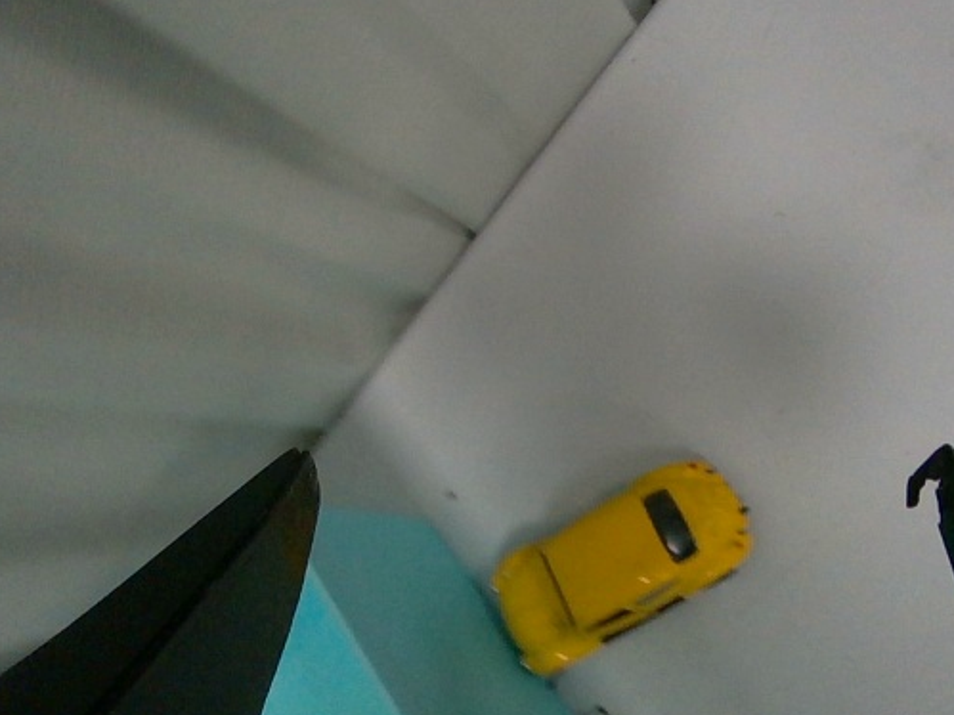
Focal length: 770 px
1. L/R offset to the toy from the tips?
right by 2.0 centimetres
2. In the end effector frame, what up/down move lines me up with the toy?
down by 14.8 centimetres
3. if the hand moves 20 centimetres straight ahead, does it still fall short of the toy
no
